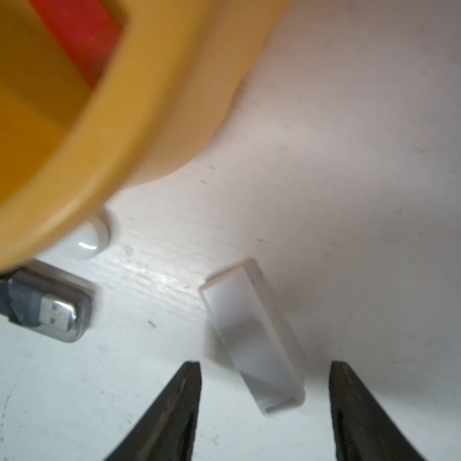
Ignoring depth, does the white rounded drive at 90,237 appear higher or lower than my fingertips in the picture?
The white rounded drive at 90,237 is higher in the picture.
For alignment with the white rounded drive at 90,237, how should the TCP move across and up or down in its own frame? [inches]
In the gripper frame, pointing the fingers straight at the white rounded drive at 90,237 calls for a shift of 2.5in to the left and 1.7in up.
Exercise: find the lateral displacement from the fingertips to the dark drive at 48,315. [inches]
3.2in to the left to line up with the dark drive at 48,315.
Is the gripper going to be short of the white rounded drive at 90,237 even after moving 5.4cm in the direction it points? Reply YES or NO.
NO.
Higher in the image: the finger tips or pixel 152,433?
The finger tips are higher in the image.
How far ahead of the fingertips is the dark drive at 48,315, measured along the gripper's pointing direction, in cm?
Approx. 1.1cm.
